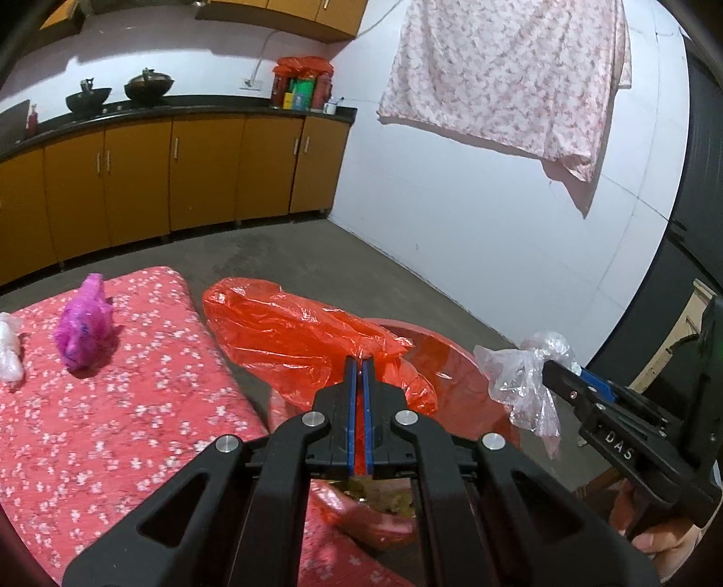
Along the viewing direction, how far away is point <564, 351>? 0.162 m
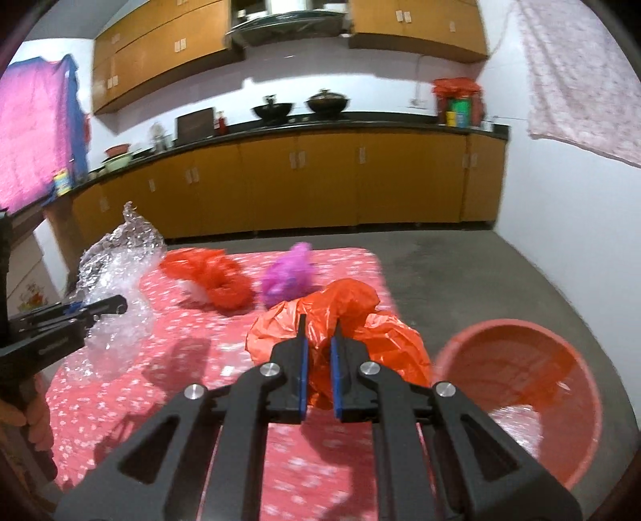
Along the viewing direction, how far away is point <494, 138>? 1.262 m
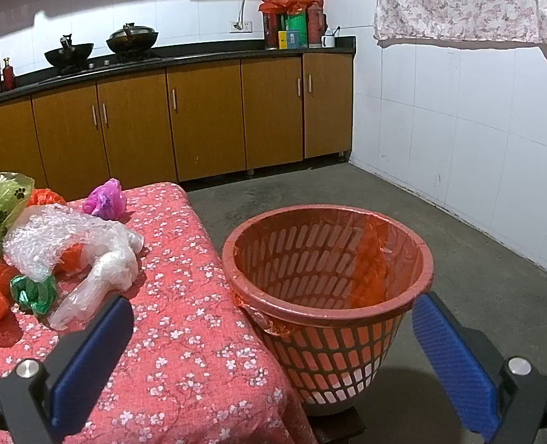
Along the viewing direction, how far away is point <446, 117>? 1.394 m
